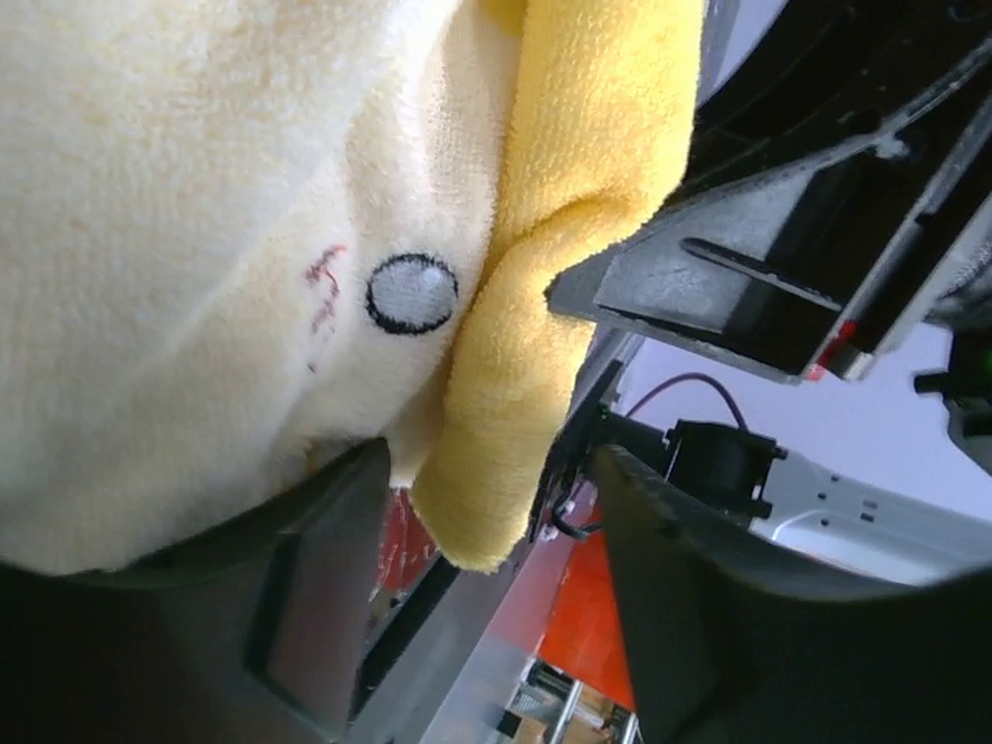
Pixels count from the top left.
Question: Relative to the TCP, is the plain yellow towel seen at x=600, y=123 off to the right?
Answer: yep

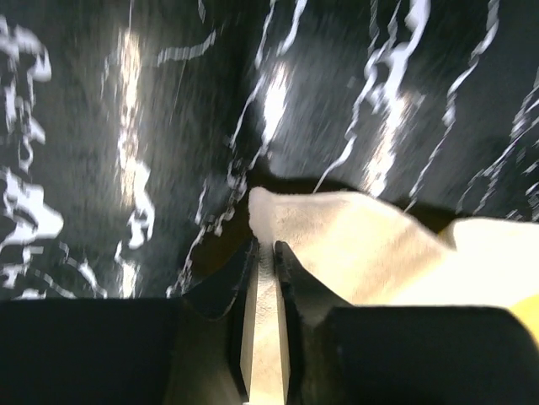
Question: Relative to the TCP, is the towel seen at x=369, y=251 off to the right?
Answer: yep

